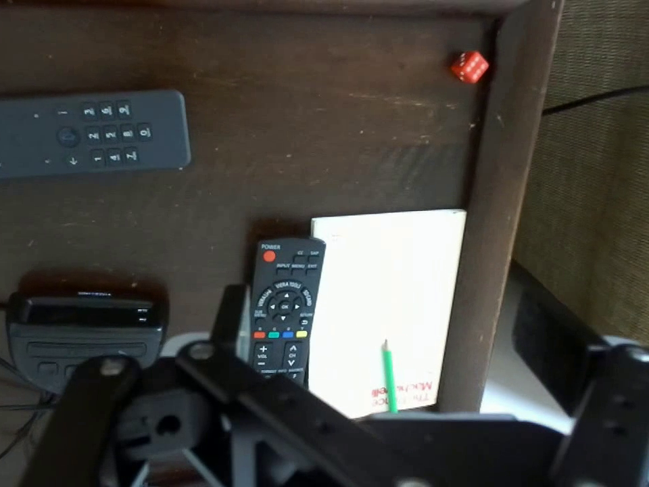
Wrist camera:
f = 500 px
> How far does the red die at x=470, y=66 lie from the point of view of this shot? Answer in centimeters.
about 34.1 cm
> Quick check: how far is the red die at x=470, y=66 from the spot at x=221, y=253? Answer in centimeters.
about 21.2 cm
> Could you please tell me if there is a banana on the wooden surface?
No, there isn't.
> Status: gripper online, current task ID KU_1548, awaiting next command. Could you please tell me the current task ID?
KU_1548
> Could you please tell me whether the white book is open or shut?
The white book is shut.
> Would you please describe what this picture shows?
A dark wooden surface with a raised edge holds two remote controls, a red die, a white book with a green pencil on it, and a dark electronic device, with parts of a black gripper in the foreground.
